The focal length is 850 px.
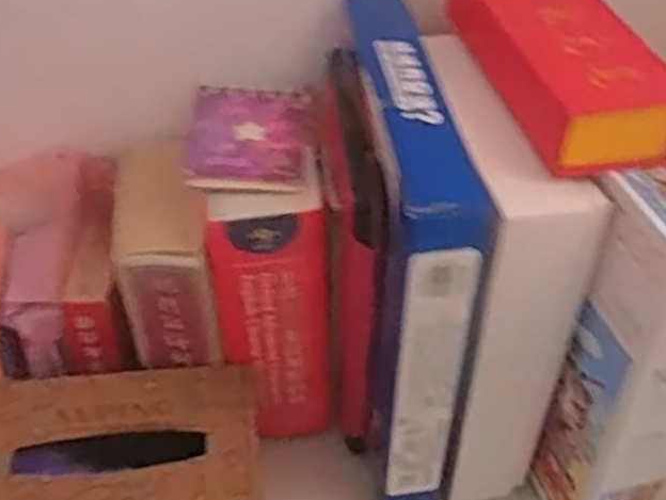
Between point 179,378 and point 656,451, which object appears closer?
point 656,451

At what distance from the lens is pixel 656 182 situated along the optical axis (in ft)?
1.45

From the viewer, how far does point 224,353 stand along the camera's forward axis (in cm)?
59.7

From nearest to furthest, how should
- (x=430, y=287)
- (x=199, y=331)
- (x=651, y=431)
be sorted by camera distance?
(x=430, y=287) → (x=651, y=431) → (x=199, y=331)

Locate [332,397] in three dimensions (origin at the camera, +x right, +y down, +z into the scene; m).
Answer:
(0.000, 0.109, 0.631)

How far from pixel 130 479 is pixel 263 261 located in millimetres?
156

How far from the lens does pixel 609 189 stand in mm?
442

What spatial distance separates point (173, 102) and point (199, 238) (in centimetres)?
14.6

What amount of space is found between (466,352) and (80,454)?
251 mm

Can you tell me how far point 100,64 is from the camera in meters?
0.59

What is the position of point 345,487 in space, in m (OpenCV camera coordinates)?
(0.009, 0.174, 0.626)

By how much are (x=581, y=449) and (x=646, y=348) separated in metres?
0.12

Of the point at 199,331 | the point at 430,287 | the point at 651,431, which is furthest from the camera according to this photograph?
the point at 199,331

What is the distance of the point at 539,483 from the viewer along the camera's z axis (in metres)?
0.62

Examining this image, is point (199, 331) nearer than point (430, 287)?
No

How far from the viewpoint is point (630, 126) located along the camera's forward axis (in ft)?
1.42

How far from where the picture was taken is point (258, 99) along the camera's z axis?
0.59 metres

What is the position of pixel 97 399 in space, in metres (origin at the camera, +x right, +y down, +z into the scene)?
(-0.156, 0.099, 0.566)

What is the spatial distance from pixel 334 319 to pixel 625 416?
198 mm

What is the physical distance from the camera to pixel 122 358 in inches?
23.64

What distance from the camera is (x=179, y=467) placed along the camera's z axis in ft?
1.74

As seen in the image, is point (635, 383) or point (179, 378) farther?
point (179, 378)

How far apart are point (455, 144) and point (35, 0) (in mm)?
283
